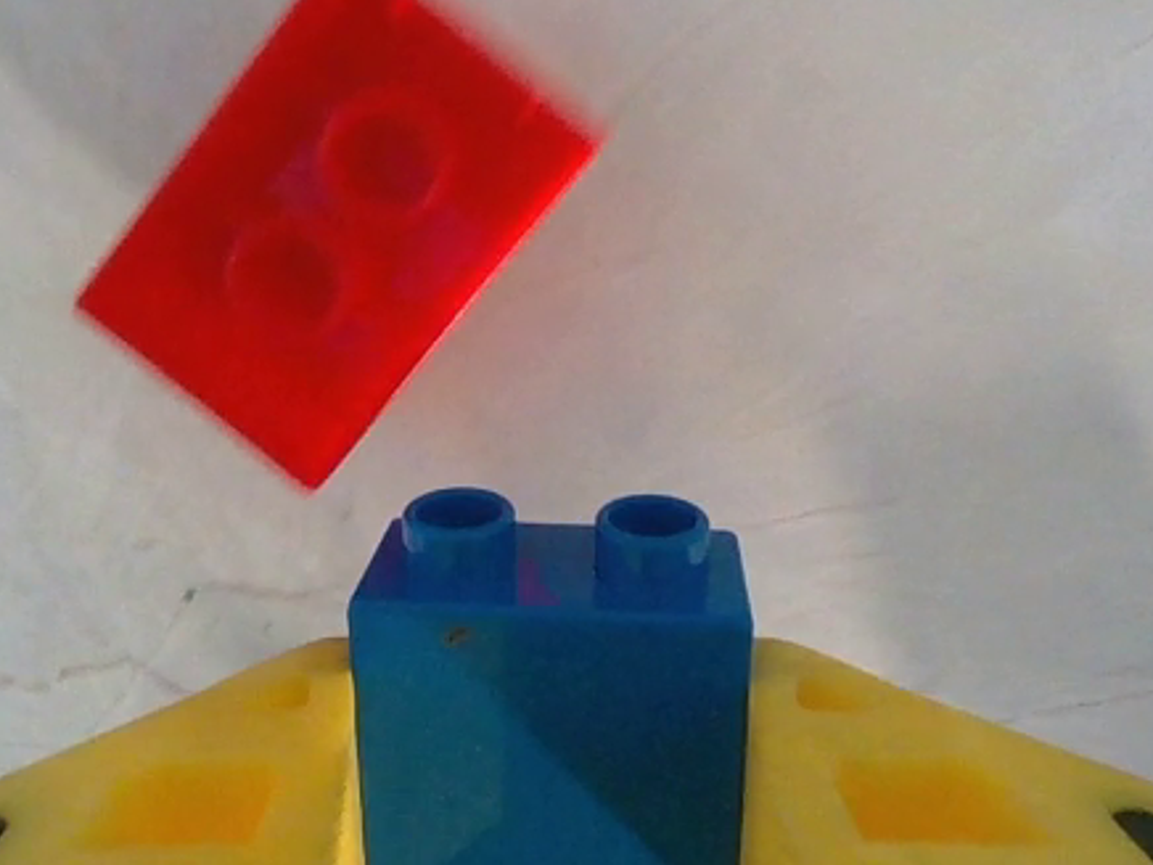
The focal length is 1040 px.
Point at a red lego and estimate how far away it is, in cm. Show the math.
Pixel: (376, 162)
Opposite edges: (191, 393), (472, 41)
Span in pixels = sqrt((472 - 191)**2 + (393 - 41)**2) = 450 px
Real span ~ 4.6 cm
Depth = focal length * real span / span in pixels = 1040 * 4.6 / 450 = 10.6 cm
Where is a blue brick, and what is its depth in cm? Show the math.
Pixel: (551, 673)
Opposite edges: (358, 716), (747, 716)
Span in pixels = 747 - 358 = 389 px
Real span ~ 3.0 cm
Depth = focal length * real span / span in pixels = 1040 * 3.0 / 389 = 8.0 cm
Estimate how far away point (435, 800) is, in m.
0.083
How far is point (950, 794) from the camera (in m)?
0.070
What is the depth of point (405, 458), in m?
0.131
